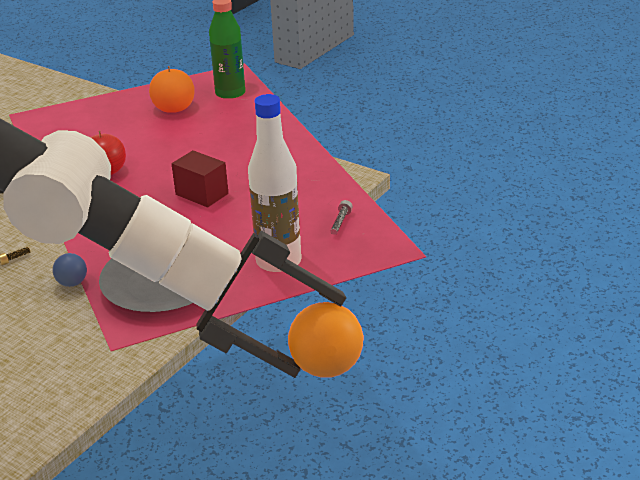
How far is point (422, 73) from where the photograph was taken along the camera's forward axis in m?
3.382

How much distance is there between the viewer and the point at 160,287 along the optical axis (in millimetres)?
1305

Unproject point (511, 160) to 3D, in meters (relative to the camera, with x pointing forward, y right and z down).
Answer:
(2.899, 0.537, -0.223)

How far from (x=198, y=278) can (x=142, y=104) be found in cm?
83.4

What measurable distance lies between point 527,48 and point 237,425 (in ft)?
6.462

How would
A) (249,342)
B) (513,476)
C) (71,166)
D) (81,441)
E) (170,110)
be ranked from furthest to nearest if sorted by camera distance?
(513,476) → (170,110) → (81,441) → (249,342) → (71,166)

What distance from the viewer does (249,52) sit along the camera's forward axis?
3.569 metres

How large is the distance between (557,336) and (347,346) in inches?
54.01

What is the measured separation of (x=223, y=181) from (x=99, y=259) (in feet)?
0.711

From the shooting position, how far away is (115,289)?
4.240ft

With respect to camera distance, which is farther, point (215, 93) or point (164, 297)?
point (215, 93)

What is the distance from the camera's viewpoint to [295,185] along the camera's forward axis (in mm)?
1280

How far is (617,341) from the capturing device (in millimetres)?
2245

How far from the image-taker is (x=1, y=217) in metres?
1.465

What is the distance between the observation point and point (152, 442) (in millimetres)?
2044

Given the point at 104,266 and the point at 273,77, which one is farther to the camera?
the point at 273,77

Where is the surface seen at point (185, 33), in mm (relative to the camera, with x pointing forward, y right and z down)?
(3726, -485, -745)
